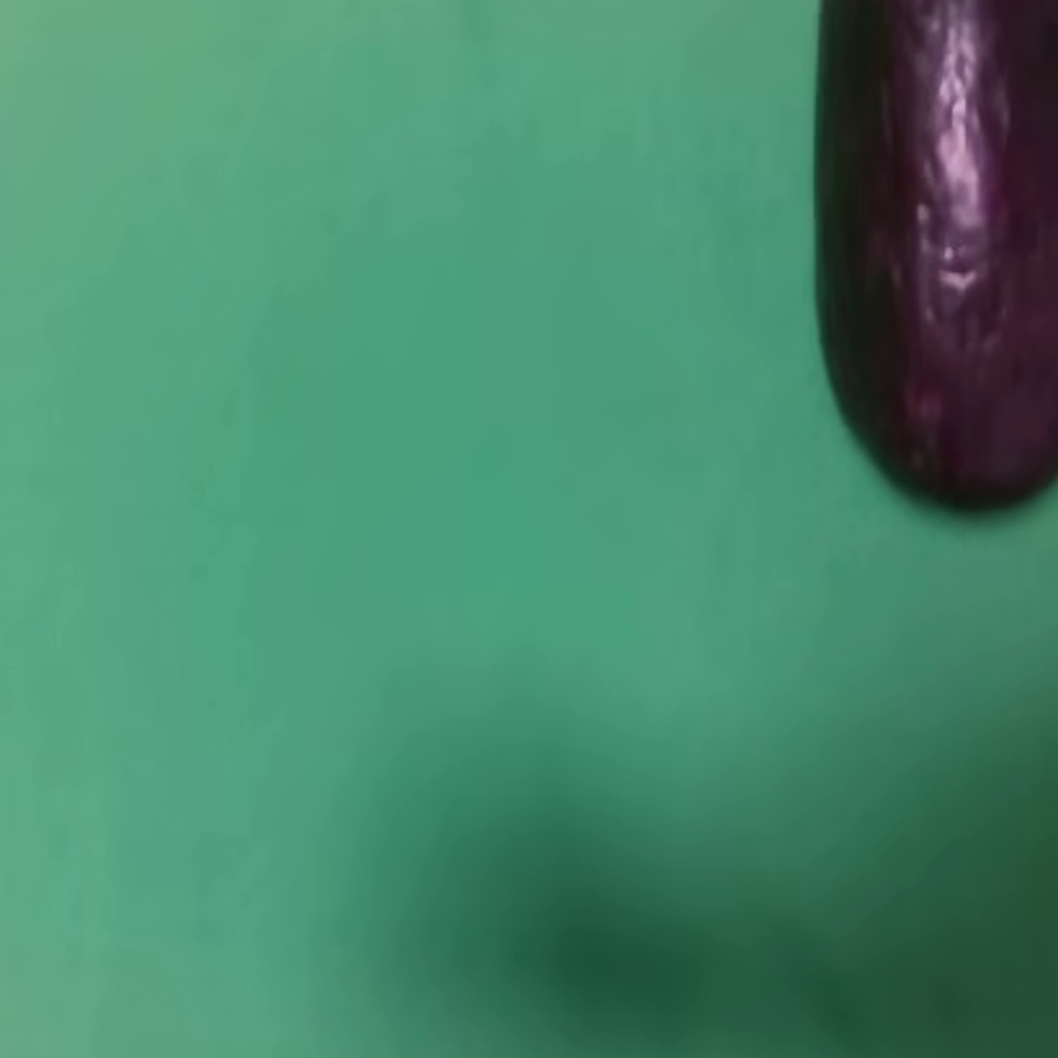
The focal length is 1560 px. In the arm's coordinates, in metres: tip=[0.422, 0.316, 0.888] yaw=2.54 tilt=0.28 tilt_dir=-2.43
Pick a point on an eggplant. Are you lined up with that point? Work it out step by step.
Eggplant: at (966, 194)
Going straight down, the gripper lands at: (438, 616)
Error right in the image ≈ 0.082 m
Error up in the image ≈ 0.068 m
Image right, in the arm's axes = (cos(yaw), sin(yaw)) = (cos(2.54), sin(2.54)) = (-0.824, 0.566)
Image up, in the arm's axes = (-sin(yaw), cos(yaw)) = (-0.566, -0.824)
Move = error right × image right + error up × image up = 0.082 × (-0.824, 0.566) + 0.068 × (-0.566, -0.824) = (-0.106, -0.010) m
Target = tip + move = (0.422, 0.316) + (-0.106, -0.010) = (0.316, 0.306) m
Distance to move = √((-0.106)² + (-0.010)²) = 0.106 m
Lined up (within 0.02 m)? 0.106 ≥ 0.02, so no
